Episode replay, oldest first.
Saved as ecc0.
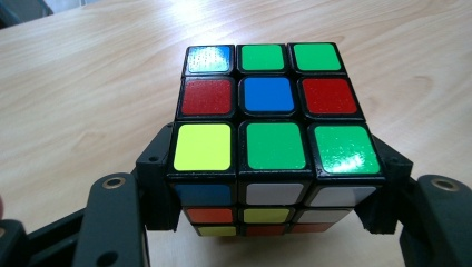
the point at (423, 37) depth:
18.3 cm
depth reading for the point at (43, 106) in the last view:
17.8 cm
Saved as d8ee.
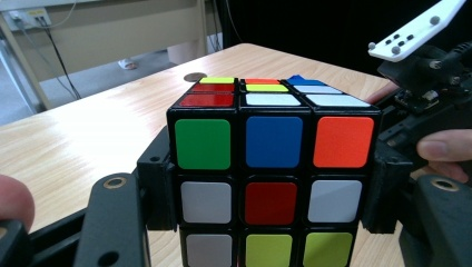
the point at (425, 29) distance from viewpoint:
17.4 cm
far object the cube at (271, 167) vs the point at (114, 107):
the point at (114, 107)
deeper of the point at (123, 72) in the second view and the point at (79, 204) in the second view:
the point at (123, 72) in the second view
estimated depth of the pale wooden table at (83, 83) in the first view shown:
18.8 cm
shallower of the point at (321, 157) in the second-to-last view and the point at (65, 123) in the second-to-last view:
the point at (321, 157) in the second-to-last view
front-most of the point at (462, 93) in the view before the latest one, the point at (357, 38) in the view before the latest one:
the point at (462, 93) in the view before the latest one
